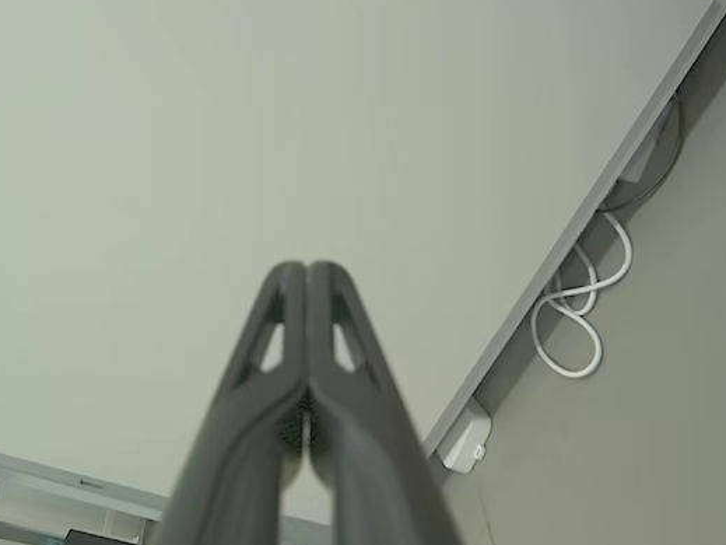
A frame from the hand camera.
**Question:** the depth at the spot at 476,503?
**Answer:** 952 millimetres

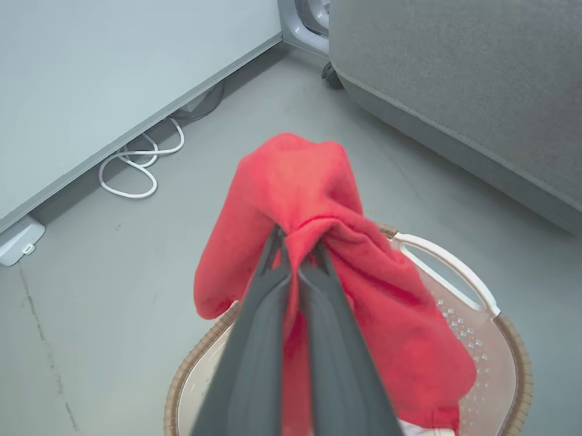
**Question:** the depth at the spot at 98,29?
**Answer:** 436 millimetres

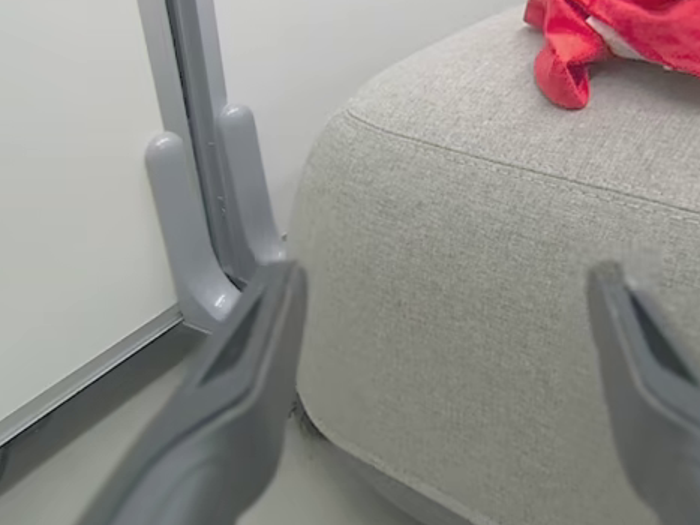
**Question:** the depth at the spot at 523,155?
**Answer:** 343 millimetres

